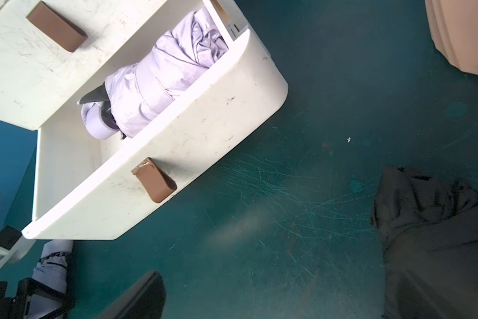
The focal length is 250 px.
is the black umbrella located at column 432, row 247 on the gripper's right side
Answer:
yes
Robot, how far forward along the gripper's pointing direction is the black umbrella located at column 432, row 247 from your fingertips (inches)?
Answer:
2.7
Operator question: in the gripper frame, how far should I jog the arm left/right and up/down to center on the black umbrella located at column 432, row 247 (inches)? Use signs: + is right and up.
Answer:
[4.4, -1.8]
